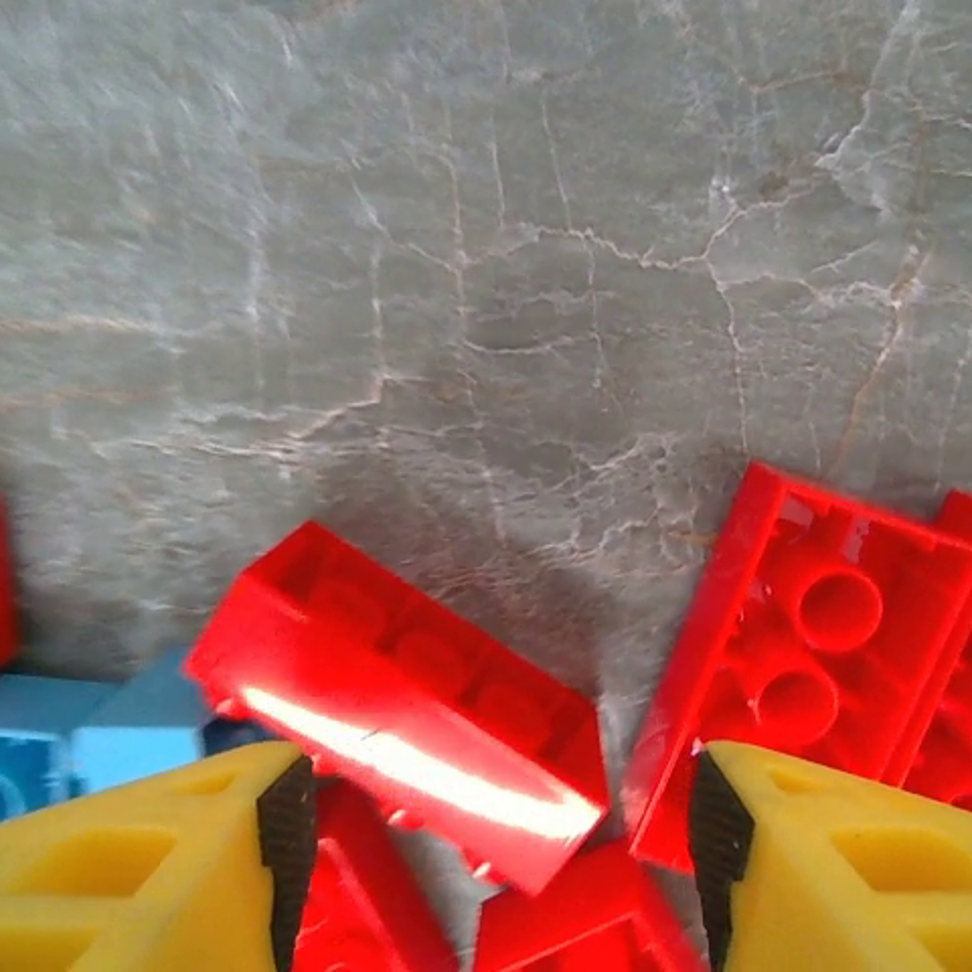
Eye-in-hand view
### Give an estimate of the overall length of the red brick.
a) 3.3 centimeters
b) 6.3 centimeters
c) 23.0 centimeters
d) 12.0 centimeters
b) 6.3 centimeters

